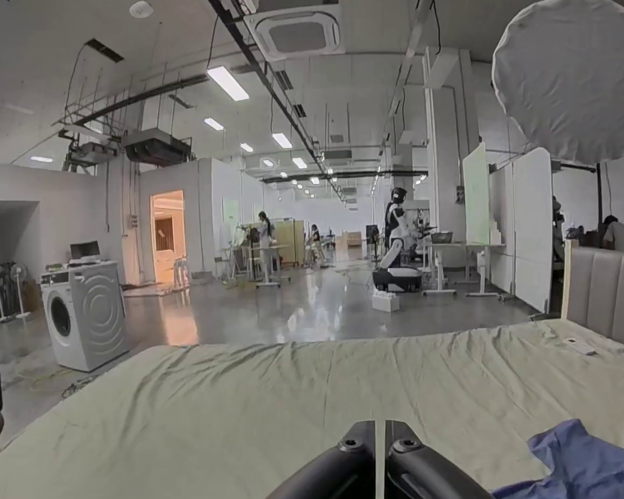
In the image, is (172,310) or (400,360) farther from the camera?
(172,310)

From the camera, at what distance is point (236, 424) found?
24.98 inches

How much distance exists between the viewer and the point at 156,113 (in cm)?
662.1

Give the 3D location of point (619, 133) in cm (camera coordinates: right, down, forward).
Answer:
(127.4, -58.5, 80.7)

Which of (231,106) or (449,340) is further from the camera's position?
(231,106)

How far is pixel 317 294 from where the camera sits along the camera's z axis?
15.343 ft

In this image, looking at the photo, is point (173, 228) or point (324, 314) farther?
point (173, 228)

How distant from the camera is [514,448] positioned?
0.407m

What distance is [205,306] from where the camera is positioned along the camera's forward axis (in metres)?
4.530

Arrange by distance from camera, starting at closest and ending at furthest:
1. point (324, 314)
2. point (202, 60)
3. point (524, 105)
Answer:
point (524, 105)
point (324, 314)
point (202, 60)

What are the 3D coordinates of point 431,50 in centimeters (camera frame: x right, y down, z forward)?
(222.9, -431.7, 532.7)

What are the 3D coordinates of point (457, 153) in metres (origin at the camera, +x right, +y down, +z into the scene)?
(2.849, -2.057, 5.603)

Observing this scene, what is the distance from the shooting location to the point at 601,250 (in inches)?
33.17

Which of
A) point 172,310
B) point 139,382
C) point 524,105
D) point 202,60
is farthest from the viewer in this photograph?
point 202,60

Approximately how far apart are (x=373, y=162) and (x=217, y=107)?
4.268 m

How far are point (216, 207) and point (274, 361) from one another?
261.29 inches

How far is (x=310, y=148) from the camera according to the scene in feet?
25.729

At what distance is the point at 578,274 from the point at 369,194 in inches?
258.29

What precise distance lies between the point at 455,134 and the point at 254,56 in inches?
162.40

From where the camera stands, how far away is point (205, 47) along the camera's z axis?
5.237m

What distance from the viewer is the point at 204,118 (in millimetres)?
7398

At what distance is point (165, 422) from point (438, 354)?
86.0 cm

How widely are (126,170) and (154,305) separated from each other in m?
4.014
